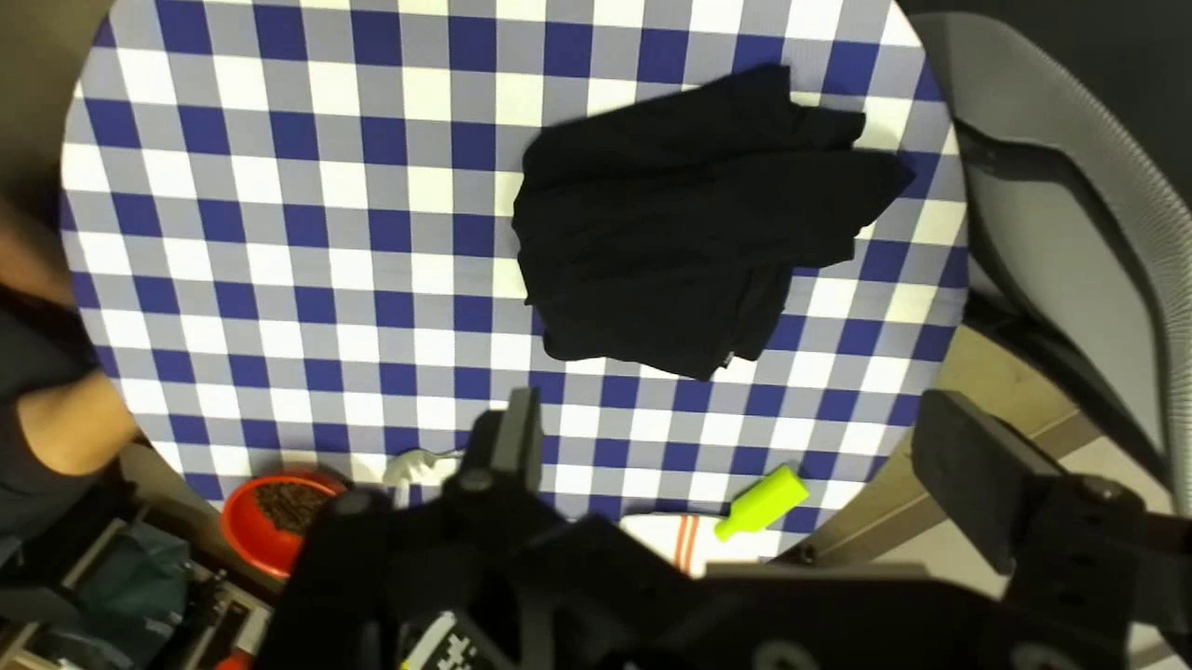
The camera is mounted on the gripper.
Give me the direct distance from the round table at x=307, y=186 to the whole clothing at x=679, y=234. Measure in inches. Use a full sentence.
The vector from the round table to the whole clothing has a length of 14.2 in.
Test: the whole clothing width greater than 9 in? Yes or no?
Yes.
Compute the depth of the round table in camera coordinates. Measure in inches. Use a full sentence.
In this image, the depth of the round table is roughly 26.1 in.
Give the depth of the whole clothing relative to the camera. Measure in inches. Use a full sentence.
In camera coordinates, the whole clothing has a depth of 25.5 in.
